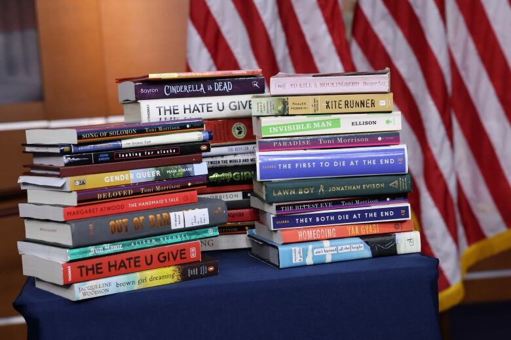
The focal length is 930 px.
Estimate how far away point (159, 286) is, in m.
1.278
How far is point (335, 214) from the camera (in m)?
1.349
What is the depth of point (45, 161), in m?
1.279
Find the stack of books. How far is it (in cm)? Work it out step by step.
Location: (118, 206)
Opposite edges: (19, 242), (204, 183)
Apparent span = √((204 - 19)² + (242 - 183)²) = 194 px
Physical span ≈ 26.5 cm
Depth = focal length · physical span / apparent span = 930 · 26.5 / 194 = 127.0 cm
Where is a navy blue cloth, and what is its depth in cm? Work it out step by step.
Location: (256, 305)
Opposite edges: (23, 315), (436, 295)
Apparent span = √((436 - 23)² + (315 - 295)²) = 413 px
Physical span ≈ 57.6 cm
Depth = focal length · physical span / apparent span = 930 · 57.6 / 413 = 129.7 cm
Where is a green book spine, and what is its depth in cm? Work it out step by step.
Location: (331, 188)
Opposite edges: (253, 191), (411, 183)
Apparent span = √((411 - 253)² + (191 - 183)²) = 158 px
Physical span ≈ 22.8 cm
Depth = focal length · physical span / apparent span = 930 · 22.8 / 158 = 134.2 cm
